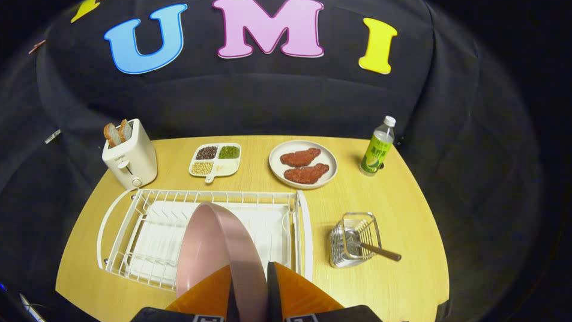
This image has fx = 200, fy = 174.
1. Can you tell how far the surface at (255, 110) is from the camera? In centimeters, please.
71.0 cm.
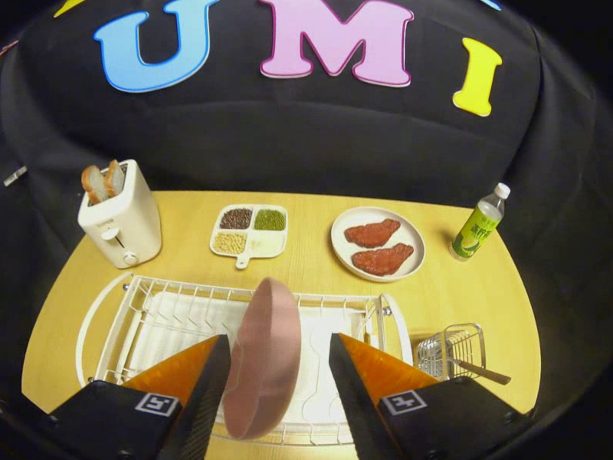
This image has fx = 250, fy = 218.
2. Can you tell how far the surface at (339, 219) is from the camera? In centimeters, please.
53.1 cm.
